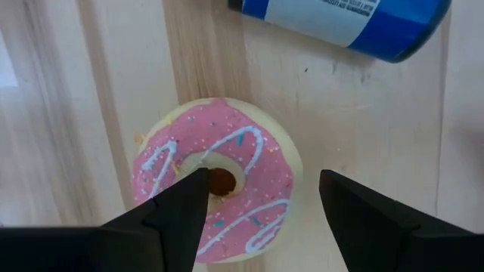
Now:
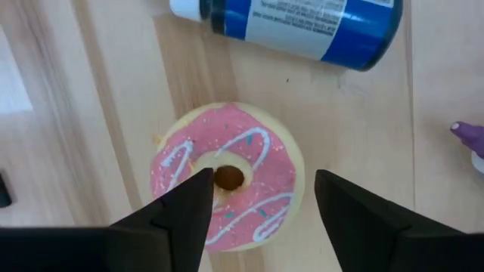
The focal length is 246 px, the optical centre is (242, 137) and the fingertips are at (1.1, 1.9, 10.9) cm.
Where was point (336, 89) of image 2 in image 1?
[359, 83]
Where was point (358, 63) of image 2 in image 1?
[391, 52]
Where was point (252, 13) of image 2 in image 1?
out of view
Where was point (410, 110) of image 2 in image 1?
[439, 110]
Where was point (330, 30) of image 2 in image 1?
[367, 9]
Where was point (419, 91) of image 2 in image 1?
[453, 89]
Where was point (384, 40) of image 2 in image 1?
[428, 27]
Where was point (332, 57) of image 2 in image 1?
[362, 44]
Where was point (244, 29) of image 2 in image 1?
[266, 4]
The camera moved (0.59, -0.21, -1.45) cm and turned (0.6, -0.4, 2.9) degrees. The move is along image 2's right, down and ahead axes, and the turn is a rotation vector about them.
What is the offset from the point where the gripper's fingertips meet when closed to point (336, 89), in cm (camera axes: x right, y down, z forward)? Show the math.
Match in image 1: (359, 83)
Lens distortion: small
Without the rotation = (359, 83) rotated by (-0.6, 0.4, -2.9) degrees = (358, 80)
Shift in x = 358 - 336 = 22 px
Pixels from centre = 358 - 242 = 116 px
Depth = (focal length * move right - pixels from centre * move ahead) / shift = (246 * 0.59 - 116 * (-1.45)) / 22 = (145.14 - (-168.2)) / 22 = 313.34 / 22 = 14.2 cm
Right of the camera = (x - centre x) * depth / focal length = (336 - 242) * 14.2 / 246 = 5.4 cm
Down from the camera = (y - centre y) * depth / focal length = (89 - 137) * 14.2 / 246 = -2.8 cm
From the fingertips = (right, down, depth) - fingertips = (5.4, -2.8, 14.2) - (1.1, 1.9, 10.9) = (4.3, -4.7, 3.3) cm
Would closing now pinch that exact spot? no
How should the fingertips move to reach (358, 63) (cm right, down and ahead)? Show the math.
Match in image 1: (391, 52)
Lens distortion: small
Without the rotation = (391, 52) rotated by (-0.6, 0.4, -2.9) degrees = (388, 47)
Shift in x = 388 - 358 = 30 px
Pixels from centre = 388 - 242 = 146 px
Depth = (focal length * move right - pixels from centre * move ahead) / shift = (246 * 0.59 - 146 * (-1.45)) / 30 = (145.14 - (-211.7)) / 30 = 356.84 / 30 = 11.9 cm
Right of the camera = (x - centre x) * depth / focal length = (358 - 242) * 11.9 / 246 = 5.6 cm
Down from the camera = (y - centre y) * depth / focal length = (63 - 137) * 11.9 / 246 = -3.6 cm
From the fingertips = (right, down, depth) - fingertips = (5.6, -3.6, 11.9) - (1.1, 1.9, 10.9) = (4.5, -5.5, 1.0) cm
Would closing now pinch that exact spot? no
